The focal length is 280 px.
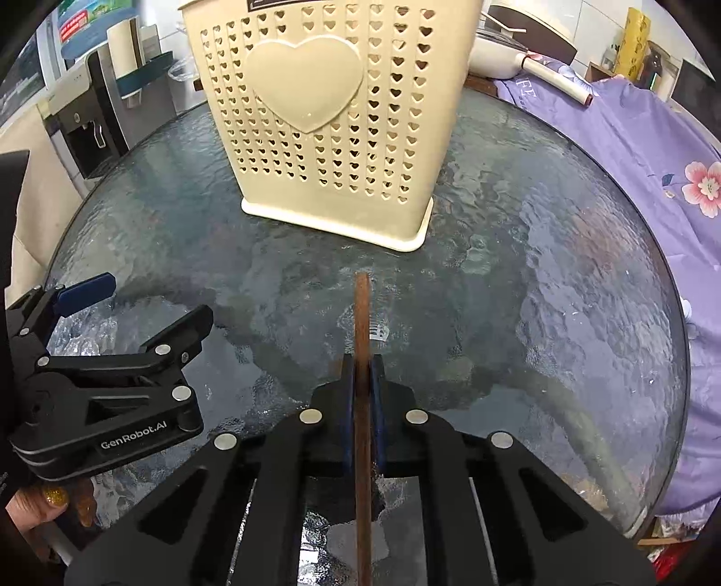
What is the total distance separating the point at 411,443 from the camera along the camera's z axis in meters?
0.07

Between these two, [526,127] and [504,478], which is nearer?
[504,478]

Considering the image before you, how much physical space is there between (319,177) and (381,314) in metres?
0.08

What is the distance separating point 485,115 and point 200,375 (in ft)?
1.48

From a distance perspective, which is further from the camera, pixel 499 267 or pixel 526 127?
pixel 526 127

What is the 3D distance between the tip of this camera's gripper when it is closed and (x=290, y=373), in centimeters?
3.6

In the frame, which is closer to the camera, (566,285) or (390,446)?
(390,446)

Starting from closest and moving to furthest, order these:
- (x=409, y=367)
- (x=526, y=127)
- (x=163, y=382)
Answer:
(x=163, y=382), (x=409, y=367), (x=526, y=127)

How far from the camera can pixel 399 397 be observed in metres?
0.09

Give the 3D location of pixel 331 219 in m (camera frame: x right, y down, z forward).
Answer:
(-0.018, -0.046, 0.172)

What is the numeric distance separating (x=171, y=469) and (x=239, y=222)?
0.554 feet

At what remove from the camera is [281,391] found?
0.414ft

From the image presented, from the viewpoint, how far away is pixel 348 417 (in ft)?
0.26

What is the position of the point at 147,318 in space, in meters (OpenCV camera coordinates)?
(-0.140, 0.018, 0.143)

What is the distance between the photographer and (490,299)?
0.16m

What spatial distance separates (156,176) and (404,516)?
1.201 feet

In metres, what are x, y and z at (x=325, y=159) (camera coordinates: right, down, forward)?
(-0.018, -0.069, 0.133)

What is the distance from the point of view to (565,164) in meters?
0.27

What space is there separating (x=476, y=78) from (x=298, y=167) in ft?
2.00

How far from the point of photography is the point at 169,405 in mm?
66

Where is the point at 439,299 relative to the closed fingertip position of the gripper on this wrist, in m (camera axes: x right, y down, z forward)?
(0.044, -0.032, 0.026)

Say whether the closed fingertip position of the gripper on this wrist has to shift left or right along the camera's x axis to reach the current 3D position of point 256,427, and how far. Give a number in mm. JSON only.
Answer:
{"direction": "left", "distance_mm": 51}

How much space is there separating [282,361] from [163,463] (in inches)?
3.69

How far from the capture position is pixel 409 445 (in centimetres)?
6.8

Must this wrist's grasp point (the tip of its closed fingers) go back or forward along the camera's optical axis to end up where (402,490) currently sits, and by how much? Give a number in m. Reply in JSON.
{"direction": "back", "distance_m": 0.027}

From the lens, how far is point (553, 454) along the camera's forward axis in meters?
0.10

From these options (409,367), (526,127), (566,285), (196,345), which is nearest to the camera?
(196,345)
